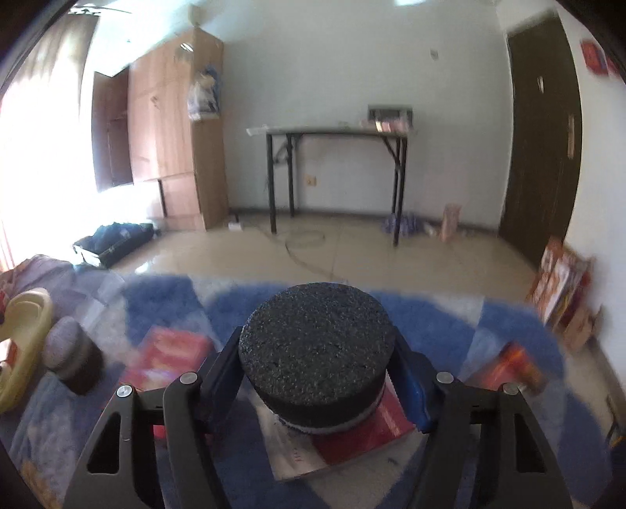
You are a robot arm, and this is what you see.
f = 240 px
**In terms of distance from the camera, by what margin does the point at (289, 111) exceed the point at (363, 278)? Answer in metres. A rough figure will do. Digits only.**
0.36

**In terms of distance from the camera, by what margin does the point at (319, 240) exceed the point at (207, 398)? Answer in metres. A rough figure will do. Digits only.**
1.39

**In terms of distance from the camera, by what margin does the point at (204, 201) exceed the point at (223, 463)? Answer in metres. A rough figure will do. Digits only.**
1.43

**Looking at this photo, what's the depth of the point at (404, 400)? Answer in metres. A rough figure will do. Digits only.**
0.07

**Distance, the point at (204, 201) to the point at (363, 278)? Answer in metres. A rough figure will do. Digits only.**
1.21

